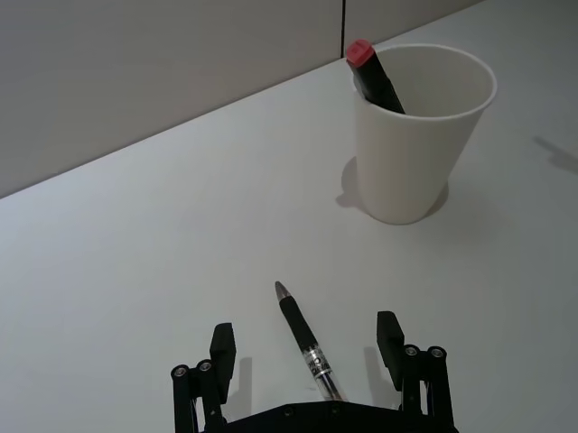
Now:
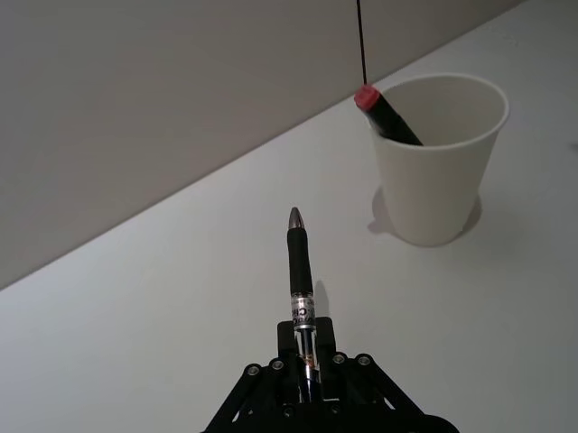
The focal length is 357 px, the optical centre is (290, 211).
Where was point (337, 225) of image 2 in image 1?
[305, 196]
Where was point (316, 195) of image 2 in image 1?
[285, 164]
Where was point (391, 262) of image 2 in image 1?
[357, 238]
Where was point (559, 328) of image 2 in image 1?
[510, 311]
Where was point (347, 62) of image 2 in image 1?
[327, 30]
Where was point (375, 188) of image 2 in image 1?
[346, 162]
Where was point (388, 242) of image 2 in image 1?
[356, 217]
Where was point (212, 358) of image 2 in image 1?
[164, 325]
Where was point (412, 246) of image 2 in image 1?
[379, 224]
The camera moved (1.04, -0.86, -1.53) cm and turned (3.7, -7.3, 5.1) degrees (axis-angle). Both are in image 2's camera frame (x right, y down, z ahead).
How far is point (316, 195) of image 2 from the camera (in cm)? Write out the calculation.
In image 1: (285, 164)
Lens distortion: small
With the camera's turn undone = (285, 164) rotated by (-3.7, 7.3, -5.1) degrees = (327, 186)
Parallax in x = 327 - 316 = 11 px
Pixels from centre = 327 - 290 = 37 px
Depth = (focal length · move right - pixels from centre · move ahead) / parallax = (357 · 1.04 - 37 · (-1.53)) / 11 = (371.28 - (-56.61)) / 11 = 427.89 / 11 = 38.9 cm
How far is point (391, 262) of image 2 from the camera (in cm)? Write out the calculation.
In image 1: (357, 238)
Lens distortion: small
With the camera's turn undone = (357, 238) rotated by (-3.7, 7.3, -5.1) degrees = (409, 254)
Parallax in x = 409 - 391 = 18 px
Pixels from centre = 409 - 290 = 119 px
Depth = (focal length · move right - pixels from centre · move ahead) / parallax = (357 · 1.04 - 119 · (-1.53)) / 18 = (371.28 - (-182.07)) / 18 = 553.35 / 18 = 30.7 cm
